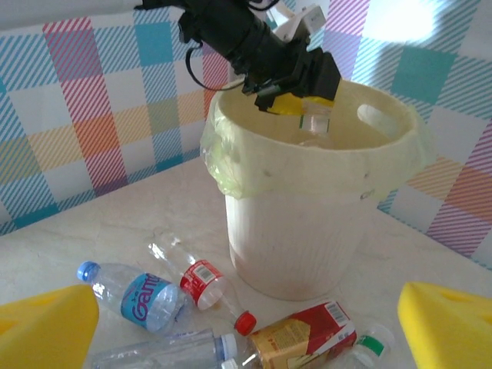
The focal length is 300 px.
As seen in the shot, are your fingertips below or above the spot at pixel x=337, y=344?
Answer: The fingertips appear above the spot at pixel x=337, y=344 in the shot.
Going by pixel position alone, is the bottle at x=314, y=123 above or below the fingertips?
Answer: In the image, the bottle at x=314, y=123 is above the fingertips.
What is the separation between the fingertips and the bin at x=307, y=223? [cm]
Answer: Looks like 29.3 centimeters.
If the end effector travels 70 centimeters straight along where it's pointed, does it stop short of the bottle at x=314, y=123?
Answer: No
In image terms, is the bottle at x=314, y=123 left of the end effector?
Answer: No
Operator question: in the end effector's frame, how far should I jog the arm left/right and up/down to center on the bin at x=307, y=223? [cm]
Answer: The alignment correction needed for the bin at x=307, y=223 in the tool frame is 7.8 centimeters to the right and 13.5 centimeters down.
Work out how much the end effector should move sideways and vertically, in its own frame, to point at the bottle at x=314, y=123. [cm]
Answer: It's 9.3 centimeters to the right and 3.2 centimeters down in the gripper's frame.
